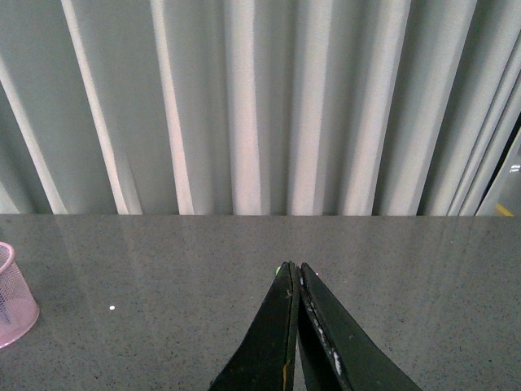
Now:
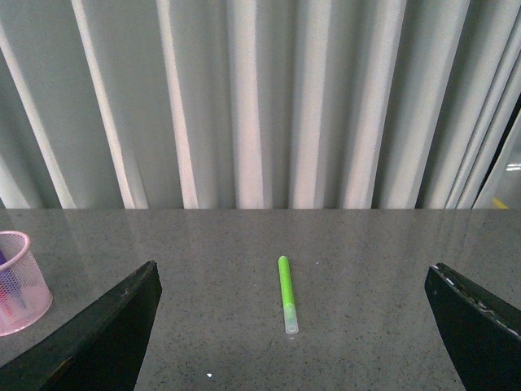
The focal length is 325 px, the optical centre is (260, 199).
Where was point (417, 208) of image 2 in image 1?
[419, 216]
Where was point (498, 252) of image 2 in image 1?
[503, 262]
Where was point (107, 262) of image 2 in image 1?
[98, 272]
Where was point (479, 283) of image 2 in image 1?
[484, 295]
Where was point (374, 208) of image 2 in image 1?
[374, 215]
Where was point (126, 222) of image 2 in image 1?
[119, 229]
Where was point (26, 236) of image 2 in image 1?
[10, 247]
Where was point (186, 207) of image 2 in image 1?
[181, 213]
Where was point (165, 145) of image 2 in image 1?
[160, 149]
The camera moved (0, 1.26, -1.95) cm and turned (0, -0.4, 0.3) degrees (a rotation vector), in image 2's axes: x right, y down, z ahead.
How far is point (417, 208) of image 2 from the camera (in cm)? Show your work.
Same point in image 1: (419, 216)
Lens distortion: small
Corrected for the turn = (419, 216) rotated by (0, 0.4, -0.3) degrees = (422, 215)
Parallax in y = 215 - 208 = 7 px, too small to triangulate
Depth by eye ~ 66.7 cm
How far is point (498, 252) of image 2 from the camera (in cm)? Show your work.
Same point in image 1: (503, 262)
Lens distortion: small
Corrected for the turn = (503, 262) rotated by (0, 0.4, -0.3) degrees = (507, 261)
Parallax in x = 507 - 498 = 9 px, too small to triangulate
Depth by eye ~ 54.0 cm
